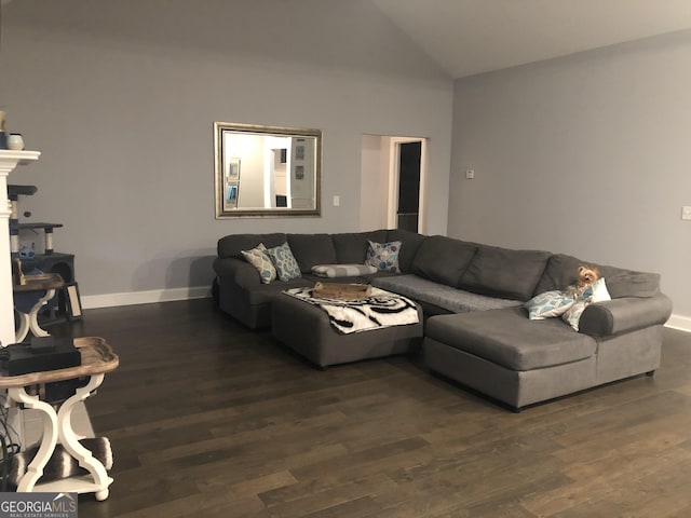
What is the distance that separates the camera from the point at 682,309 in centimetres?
539

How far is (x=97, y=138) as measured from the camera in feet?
18.6

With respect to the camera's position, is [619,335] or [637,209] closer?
[619,335]

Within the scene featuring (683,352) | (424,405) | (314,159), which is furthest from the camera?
(314,159)

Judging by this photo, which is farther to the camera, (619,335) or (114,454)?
(619,335)

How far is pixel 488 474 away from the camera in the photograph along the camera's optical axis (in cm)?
269

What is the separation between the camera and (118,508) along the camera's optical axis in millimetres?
2359

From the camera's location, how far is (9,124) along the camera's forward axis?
205 inches

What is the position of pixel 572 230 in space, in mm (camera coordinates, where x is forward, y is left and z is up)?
(6344, -2521, 317)

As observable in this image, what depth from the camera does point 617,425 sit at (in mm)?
3266

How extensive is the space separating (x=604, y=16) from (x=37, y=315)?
19.4 ft

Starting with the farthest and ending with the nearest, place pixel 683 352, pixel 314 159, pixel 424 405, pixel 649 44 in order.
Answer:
pixel 314 159, pixel 649 44, pixel 683 352, pixel 424 405

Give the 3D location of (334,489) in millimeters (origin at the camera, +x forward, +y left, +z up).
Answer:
(2541, 50, -1024)

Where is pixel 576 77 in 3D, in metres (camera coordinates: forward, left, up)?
(6.21, -2.51, 1.98)

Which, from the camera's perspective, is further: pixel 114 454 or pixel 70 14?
pixel 70 14

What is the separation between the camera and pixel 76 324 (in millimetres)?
5227

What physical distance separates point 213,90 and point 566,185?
403 cm

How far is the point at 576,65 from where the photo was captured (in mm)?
6203

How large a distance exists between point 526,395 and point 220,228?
13.5ft

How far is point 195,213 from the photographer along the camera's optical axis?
6.27 metres

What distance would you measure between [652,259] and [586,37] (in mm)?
2350

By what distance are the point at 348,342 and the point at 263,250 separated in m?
1.86

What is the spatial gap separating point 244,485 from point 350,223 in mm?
5068
